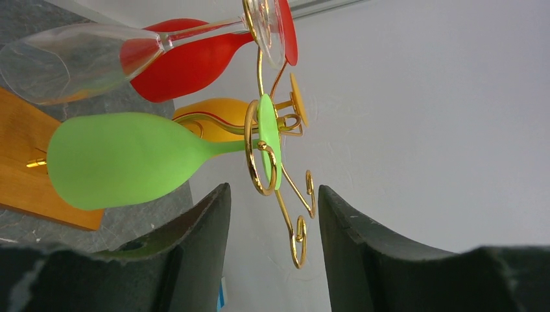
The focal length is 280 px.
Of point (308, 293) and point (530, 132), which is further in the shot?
point (308, 293)

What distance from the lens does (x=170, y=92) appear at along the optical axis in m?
0.295

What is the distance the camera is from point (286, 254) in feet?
2.236

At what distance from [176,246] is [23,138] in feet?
1.233

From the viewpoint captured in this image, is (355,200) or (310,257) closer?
(355,200)

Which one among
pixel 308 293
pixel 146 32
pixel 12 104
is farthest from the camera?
pixel 308 293

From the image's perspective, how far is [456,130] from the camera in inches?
22.44

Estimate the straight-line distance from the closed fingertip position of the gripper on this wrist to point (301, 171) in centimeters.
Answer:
50.7

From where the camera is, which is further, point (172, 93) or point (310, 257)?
point (310, 257)

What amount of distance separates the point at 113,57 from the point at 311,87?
46.2 cm

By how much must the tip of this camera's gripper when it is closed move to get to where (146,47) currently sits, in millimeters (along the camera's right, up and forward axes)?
(-102, 104, 68)

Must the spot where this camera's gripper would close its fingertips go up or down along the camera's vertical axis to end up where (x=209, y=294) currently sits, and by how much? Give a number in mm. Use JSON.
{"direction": "down", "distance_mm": 30}

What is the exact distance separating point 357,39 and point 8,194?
0.621m

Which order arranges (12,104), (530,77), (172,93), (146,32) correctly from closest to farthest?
(146,32)
(172,93)
(12,104)
(530,77)

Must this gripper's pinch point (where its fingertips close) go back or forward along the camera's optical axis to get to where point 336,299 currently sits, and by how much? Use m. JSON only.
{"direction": "back", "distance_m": 0.046}

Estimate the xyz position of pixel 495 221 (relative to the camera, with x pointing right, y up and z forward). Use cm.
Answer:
(44.2, -13.2, 56.6)

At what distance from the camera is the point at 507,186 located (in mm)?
555

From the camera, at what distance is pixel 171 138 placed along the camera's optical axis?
0.584ft

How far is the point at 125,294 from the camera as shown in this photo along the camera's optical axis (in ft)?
0.165

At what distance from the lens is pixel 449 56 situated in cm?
56.3

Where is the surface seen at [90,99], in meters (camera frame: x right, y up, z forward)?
(-0.301, 0.091, 0.443)

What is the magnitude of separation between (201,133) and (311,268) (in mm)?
472

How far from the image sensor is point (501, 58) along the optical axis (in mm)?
543

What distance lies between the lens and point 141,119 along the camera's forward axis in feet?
0.599

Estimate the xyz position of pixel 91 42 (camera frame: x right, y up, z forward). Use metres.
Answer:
(-0.150, 0.091, 0.221)

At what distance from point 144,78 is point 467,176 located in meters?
0.610

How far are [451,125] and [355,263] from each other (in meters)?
0.601
